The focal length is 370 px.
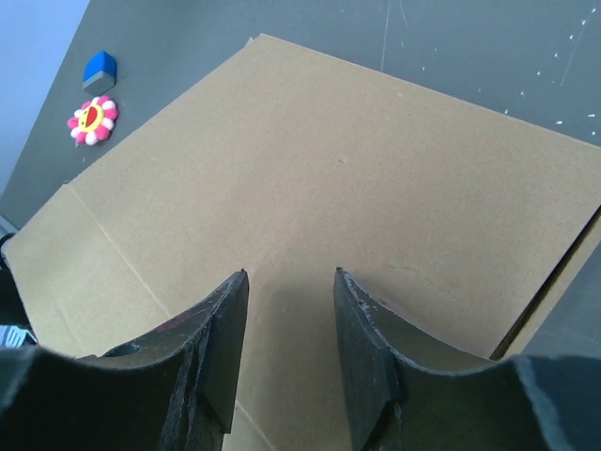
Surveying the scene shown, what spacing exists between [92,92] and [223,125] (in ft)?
1.259

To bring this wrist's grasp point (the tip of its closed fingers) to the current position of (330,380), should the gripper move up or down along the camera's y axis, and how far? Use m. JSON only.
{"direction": "down", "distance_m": 0.037}

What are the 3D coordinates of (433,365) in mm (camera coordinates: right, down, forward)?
(23, 24, 63)

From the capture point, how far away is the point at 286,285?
16.3 centimetres

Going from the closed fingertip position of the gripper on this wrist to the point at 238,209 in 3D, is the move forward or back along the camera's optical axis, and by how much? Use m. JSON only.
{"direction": "forward", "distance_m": 0.043}

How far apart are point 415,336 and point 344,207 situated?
9.5cm

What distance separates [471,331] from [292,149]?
125 millimetres

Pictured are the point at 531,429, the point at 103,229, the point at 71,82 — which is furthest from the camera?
the point at 71,82

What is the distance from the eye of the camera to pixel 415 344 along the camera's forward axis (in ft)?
0.262

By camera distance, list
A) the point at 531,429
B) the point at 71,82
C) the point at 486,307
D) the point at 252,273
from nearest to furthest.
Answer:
1. the point at 531,429
2. the point at 486,307
3. the point at 252,273
4. the point at 71,82

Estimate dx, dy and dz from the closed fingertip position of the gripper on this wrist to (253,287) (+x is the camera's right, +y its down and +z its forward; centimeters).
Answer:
(-1.8, 0.6, 1.9)

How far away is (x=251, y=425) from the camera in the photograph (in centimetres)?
13.9

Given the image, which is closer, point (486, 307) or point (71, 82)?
point (486, 307)

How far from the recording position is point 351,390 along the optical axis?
10.3cm

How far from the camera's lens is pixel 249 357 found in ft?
0.499

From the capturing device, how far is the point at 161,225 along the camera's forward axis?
0.665 ft

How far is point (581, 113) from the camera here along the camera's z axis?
0.217m

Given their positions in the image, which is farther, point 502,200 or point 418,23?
point 418,23

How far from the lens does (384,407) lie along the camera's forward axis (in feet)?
0.219

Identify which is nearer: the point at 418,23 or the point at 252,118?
the point at 252,118

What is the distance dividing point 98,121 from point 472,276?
0.484 metres

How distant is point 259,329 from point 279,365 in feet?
0.058

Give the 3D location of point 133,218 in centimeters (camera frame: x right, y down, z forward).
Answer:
(-9.7, -0.6, 21.3)

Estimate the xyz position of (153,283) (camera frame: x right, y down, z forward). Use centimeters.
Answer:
(-7.4, 2.7, 18.4)

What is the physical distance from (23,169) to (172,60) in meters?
0.333

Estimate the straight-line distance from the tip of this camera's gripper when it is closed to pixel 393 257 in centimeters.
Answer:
4.4

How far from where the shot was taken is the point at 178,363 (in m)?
0.064
